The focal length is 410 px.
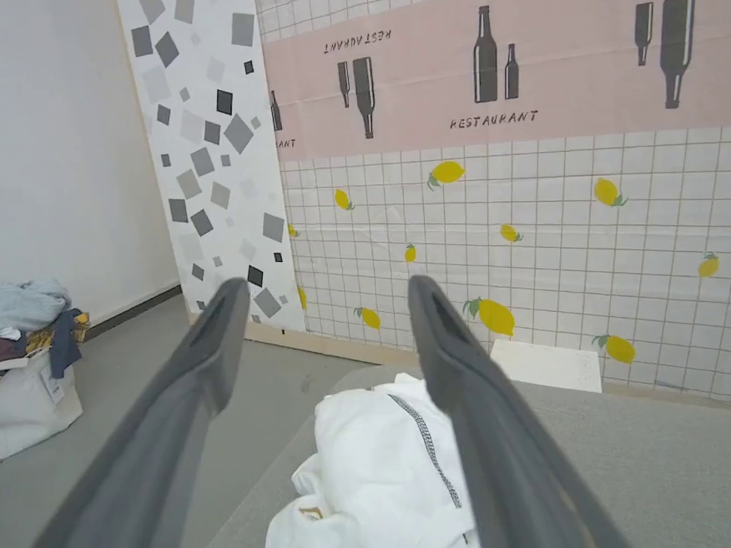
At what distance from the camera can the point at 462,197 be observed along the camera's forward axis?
975 mm

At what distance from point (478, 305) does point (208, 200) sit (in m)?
0.874

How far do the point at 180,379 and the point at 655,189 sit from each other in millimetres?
978

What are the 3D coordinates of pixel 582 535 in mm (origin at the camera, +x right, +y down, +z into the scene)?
(29, 35, 58)

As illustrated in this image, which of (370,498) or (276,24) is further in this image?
(276,24)

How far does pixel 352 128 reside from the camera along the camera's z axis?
39.62 inches

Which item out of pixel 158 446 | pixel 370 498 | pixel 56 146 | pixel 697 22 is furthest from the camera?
pixel 56 146

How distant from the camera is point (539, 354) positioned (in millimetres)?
1001

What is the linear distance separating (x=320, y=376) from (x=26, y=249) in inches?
45.16

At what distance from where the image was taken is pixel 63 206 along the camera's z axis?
1.400m

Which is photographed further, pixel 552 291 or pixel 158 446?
pixel 552 291

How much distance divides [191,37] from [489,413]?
1312 mm

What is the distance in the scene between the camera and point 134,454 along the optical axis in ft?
0.189

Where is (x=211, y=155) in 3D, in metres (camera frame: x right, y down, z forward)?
(-0.473, -0.367, 1.195)

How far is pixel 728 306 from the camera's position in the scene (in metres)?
0.858

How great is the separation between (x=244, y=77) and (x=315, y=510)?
42.46 inches

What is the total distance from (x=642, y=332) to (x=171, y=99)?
1.379m

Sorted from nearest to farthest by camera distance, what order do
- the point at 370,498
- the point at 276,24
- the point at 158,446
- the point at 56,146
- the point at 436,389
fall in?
the point at 158,446 < the point at 436,389 < the point at 370,498 < the point at 276,24 < the point at 56,146

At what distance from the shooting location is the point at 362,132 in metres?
1.002

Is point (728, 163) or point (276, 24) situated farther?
point (276, 24)

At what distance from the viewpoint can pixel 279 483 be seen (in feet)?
1.413

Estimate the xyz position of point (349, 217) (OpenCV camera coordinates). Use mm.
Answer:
(-46, -156, 1104)

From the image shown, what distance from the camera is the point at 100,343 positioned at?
152.8 cm
